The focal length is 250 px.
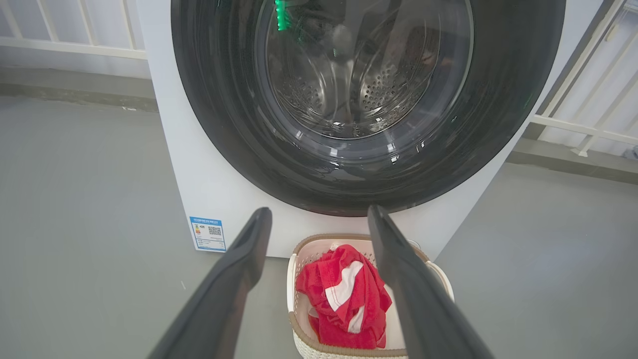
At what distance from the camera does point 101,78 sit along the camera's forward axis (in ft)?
3.785

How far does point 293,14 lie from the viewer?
1.080ft

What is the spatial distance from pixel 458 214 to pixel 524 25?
341mm

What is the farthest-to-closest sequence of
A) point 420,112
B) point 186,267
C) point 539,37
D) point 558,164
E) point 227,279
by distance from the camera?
point 558,164 → point 186,267 → point 420,112 → point 539,37 → point 227,279

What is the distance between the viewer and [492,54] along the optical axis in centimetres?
29.9

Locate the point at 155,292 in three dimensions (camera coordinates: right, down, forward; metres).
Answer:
(-0.341, 0.254, 0.506)

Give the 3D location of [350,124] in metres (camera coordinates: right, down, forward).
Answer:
(0.057, -0.083, 0.424)

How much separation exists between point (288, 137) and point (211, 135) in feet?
0.383

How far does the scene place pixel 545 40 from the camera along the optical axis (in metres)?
0.272

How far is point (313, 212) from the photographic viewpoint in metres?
0.447

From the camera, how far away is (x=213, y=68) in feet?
1.039

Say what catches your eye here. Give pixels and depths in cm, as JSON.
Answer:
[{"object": "perforated steel drum", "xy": [349, 79], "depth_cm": 38.5}]

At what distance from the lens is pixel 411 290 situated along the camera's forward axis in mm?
62

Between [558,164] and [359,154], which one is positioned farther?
[558,164]

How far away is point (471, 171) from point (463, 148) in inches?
1.70

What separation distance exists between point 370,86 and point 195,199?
1.276ft

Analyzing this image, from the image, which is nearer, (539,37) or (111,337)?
(539,37)

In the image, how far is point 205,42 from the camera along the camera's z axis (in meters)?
0.298
